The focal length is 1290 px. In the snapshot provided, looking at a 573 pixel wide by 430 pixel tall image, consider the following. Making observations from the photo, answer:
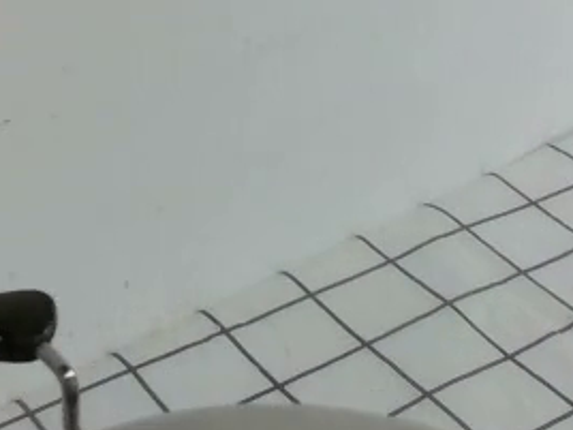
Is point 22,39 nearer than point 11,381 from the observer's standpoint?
Yes

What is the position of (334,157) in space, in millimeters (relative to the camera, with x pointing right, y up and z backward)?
(23, 27, -613)

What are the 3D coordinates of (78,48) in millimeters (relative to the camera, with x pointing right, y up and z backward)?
(-77, 62, -479)

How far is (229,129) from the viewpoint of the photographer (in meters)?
0.555

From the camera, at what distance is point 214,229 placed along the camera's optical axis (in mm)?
584

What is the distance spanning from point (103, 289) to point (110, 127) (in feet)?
0.272

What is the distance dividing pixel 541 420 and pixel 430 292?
0.320 ft

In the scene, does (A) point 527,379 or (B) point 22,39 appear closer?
(B) point 22,39

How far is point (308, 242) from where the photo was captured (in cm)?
63.8

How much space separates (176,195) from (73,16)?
0.110 m

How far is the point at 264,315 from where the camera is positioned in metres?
0.613

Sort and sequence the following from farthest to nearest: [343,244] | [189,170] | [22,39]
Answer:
1. [343,244]
2. [189,170]
3. [22,39]

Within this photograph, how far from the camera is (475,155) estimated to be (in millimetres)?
691

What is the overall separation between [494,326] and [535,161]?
159 millimetres

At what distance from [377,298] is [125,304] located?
13.1 centimetres

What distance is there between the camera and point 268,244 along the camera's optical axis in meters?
0.617

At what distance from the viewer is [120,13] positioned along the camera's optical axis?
48.5 cm

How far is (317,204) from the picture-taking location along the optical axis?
2.050 ft

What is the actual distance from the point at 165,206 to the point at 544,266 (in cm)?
21.3

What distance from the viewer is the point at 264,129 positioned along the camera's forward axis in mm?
570

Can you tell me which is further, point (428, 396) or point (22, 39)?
point (428, 396)

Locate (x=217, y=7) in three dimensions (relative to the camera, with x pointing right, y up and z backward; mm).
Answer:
(-28, 82, -515)

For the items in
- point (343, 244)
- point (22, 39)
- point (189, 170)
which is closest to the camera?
point (22, 39)
